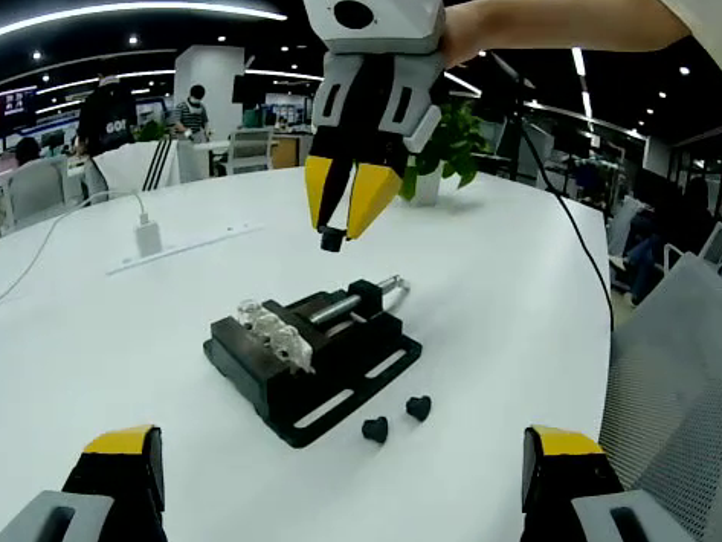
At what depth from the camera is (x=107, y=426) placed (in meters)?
0.158

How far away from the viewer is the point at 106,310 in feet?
0.932

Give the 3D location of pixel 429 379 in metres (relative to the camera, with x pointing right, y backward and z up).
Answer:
(0.057, -0.251, -0.088)

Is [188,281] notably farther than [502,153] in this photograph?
No

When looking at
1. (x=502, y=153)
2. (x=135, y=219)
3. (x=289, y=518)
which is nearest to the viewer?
(x=289, y=518)

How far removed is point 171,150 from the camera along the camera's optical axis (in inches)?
39.11

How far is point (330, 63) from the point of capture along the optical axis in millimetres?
189

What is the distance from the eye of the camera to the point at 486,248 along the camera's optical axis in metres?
0.570

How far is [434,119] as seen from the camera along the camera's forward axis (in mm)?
175

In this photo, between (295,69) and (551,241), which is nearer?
(551,241)

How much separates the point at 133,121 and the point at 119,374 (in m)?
2.487

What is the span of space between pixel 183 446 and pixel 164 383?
66mm

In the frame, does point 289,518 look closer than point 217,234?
Yes

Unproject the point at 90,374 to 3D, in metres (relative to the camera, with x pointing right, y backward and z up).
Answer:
(-0.234, -0.197, -0.087)

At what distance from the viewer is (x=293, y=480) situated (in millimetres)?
158

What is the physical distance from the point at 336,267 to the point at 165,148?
98.1 centimetres

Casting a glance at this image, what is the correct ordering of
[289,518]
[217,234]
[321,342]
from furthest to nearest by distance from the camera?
[217,234], [321,342], [289,518]

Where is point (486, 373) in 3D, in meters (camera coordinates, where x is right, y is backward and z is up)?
(0.112, -0.261, -0.088)

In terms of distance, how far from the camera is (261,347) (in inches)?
8.00

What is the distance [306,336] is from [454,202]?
802mm

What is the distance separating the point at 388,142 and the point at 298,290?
0.752 ft

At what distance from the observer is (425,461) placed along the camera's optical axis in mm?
177
